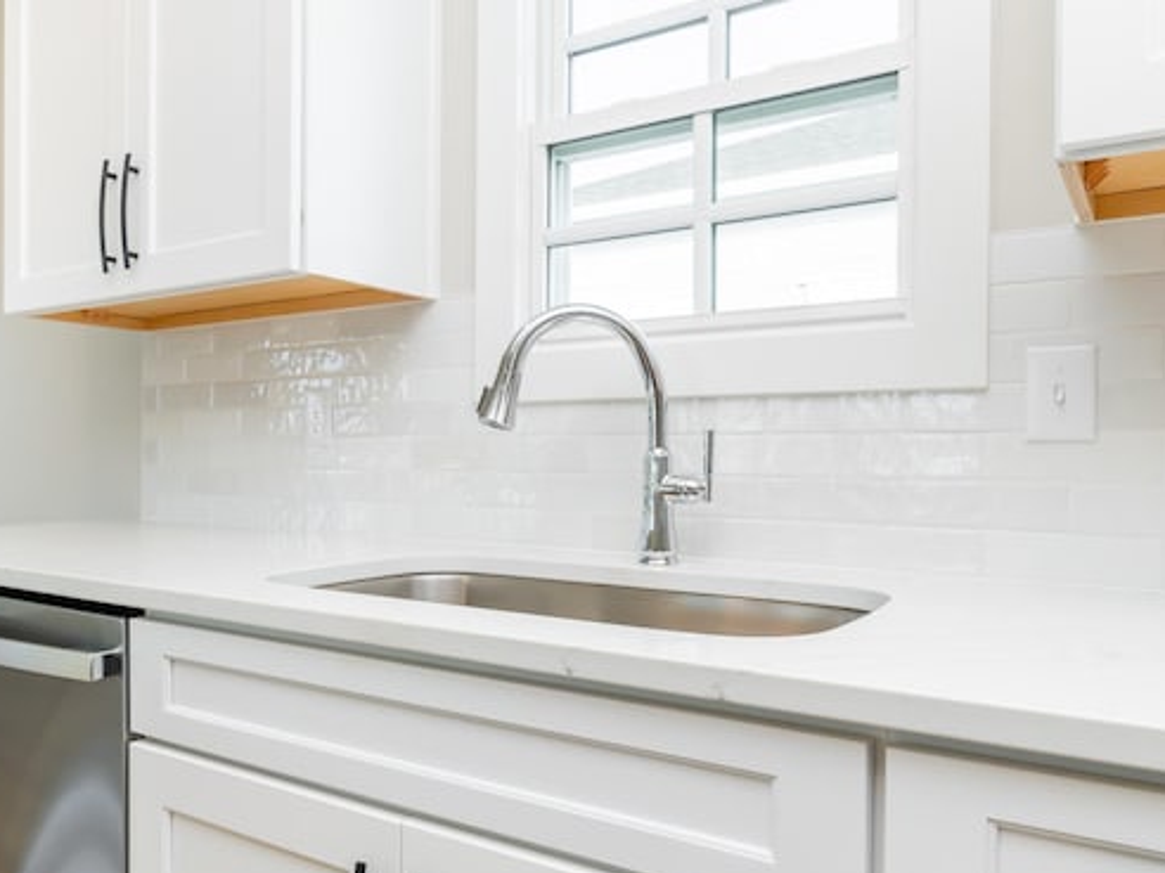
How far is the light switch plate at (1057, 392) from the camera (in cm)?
112.4
